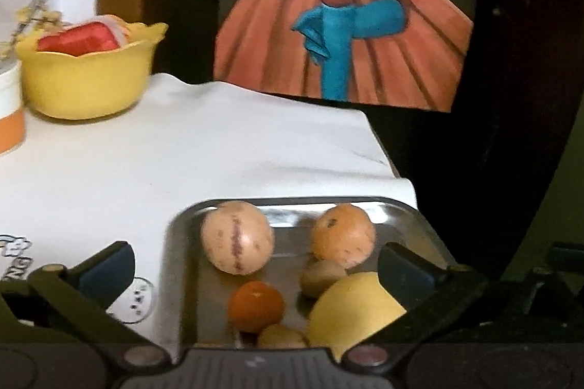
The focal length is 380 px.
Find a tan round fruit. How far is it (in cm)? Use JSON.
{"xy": [343, 233], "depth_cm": 24.7}
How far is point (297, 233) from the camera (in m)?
0.30
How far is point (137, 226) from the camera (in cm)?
29.1
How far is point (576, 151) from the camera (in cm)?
55.9
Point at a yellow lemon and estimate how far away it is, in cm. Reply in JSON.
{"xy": [356, 310], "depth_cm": 17.3}
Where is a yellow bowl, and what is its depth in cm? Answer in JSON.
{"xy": [87, 78], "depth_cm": 38.8}
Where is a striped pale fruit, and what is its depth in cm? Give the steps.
Location: (237, 242)
Opposite edges: (237, 201), (237, 275)
Size in pixels = 275 − 201 = 74 px
Physical size ≈ 4.9 cm
Depth = focal length × physical size / size in pixels = 380 × 4.9 / 74 = 25.2 cm
